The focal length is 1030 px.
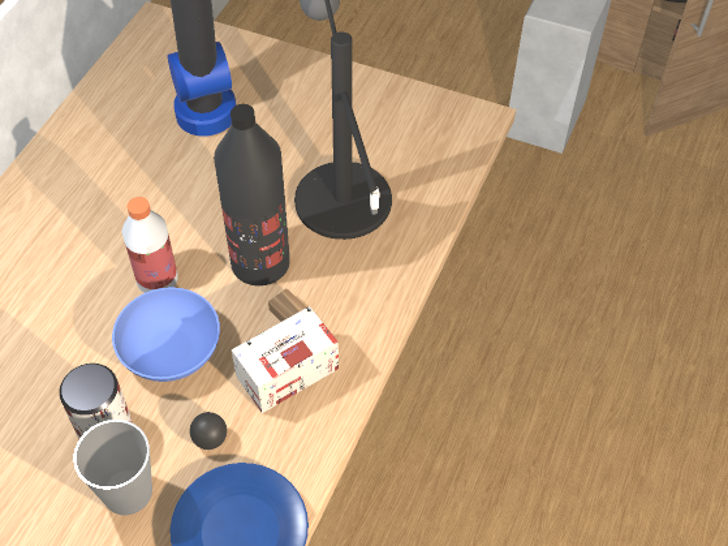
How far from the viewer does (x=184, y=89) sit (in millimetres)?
1584

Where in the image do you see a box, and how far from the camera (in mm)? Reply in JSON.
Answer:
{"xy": [285, 359], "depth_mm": 1341}

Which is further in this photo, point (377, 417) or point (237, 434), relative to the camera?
point (377, 417)

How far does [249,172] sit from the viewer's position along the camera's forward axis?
130.2 centimetres

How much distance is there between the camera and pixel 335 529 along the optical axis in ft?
7.379

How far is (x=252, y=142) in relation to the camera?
1287mm

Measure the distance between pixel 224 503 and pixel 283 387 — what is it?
168mm

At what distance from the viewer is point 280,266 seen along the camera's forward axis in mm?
1482

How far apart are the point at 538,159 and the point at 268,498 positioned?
5.897 ft

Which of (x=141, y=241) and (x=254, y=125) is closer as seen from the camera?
(x=254, y=125)

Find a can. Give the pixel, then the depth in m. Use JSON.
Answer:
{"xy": [91, 396], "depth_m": 1.261}

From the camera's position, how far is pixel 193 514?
127.8 cm

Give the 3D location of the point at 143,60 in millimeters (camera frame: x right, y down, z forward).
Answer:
(-383, -370, 1773)

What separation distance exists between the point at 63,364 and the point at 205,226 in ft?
0.996

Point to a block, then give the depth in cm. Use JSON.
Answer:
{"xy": [285, 305], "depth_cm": 145.0}

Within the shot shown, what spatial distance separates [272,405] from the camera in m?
1.376

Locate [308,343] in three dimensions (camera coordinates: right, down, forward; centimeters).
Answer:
(-7.4, 9.2, 135.5)

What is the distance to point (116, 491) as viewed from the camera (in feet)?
3.944

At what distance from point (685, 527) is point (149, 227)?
1453mm

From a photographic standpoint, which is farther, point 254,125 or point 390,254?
point 390,254
